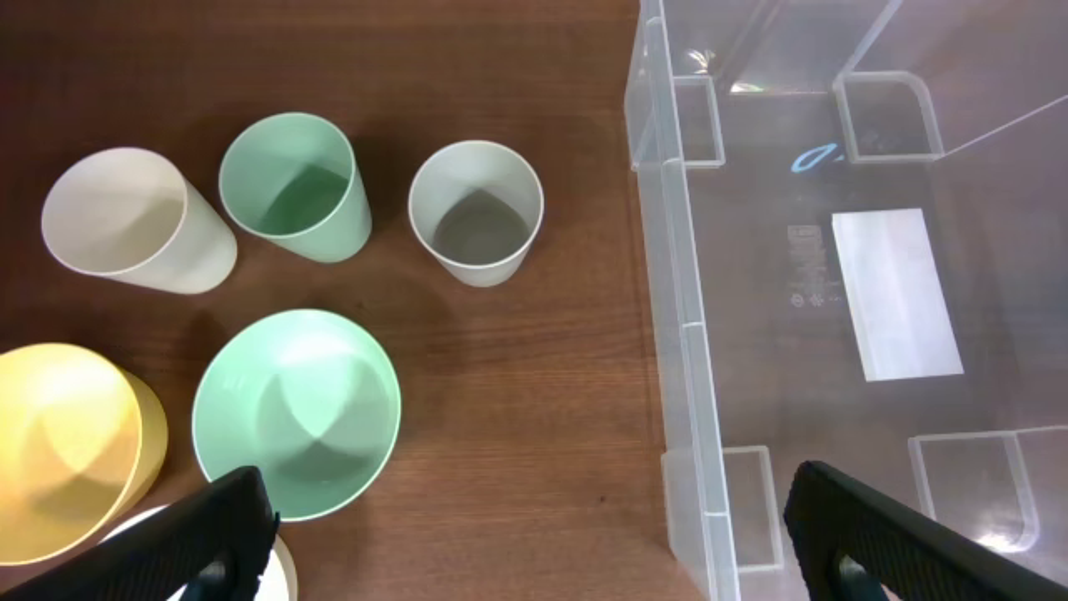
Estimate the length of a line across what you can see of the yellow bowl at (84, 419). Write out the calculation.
Real span ≈ 11.0 cm
Edges: (83, 349), (83, 538)
Span in the image = 538 - 349 = 189 px
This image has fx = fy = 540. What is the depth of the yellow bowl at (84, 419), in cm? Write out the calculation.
Depth = focal length * real span / span in the image = 540 * 11.0 / 189 = 31.4 cm
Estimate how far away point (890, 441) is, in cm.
36.5
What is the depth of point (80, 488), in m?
0.339
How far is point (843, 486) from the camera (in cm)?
8.1
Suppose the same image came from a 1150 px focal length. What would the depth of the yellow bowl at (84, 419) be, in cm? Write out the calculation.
Depth = focal length * real span / span in the image = 1150 * 11.0 / 189 = 66.9 cm
